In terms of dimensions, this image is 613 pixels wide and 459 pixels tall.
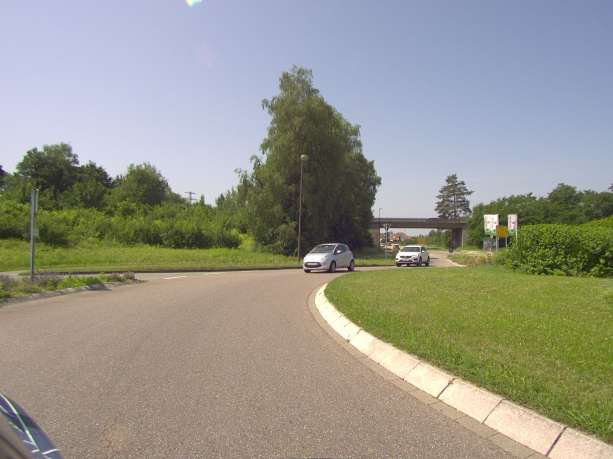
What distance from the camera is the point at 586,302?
6.38 metres

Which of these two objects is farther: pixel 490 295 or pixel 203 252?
pixel 203 252

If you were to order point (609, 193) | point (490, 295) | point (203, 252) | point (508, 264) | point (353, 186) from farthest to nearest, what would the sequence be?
point (609, 193) > point (353, 186) > point (203, 252) > point (508, 264) > point (490, 295)

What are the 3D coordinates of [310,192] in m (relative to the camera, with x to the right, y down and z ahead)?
(0.44, -3.99, 42.64)

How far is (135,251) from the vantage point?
32.4 metres

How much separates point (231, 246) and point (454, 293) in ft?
106

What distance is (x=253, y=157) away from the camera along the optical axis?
40.7m

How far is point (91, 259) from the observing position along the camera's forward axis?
2706 cm

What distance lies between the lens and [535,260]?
12684 mm

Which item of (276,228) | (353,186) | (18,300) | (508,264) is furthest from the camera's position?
(353,186)

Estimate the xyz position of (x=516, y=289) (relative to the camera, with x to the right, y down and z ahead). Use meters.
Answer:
(4.57, 1.27, 8.15)

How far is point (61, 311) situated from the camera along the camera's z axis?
829 cm

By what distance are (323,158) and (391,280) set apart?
29.6 metres

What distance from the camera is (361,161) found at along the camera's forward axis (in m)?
48.1

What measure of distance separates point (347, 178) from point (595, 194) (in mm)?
64374

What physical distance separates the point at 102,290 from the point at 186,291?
9.80 ft

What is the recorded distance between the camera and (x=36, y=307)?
8990mm

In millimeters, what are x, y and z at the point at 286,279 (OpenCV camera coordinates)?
(-783, 1868, 14834)

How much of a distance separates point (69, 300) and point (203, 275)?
346 inches

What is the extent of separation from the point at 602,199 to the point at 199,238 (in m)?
80.2

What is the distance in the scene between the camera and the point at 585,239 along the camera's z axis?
1200 centimetres

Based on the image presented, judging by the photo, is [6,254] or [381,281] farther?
[6,254]

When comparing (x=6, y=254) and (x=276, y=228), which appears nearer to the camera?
(x=6, y=254)
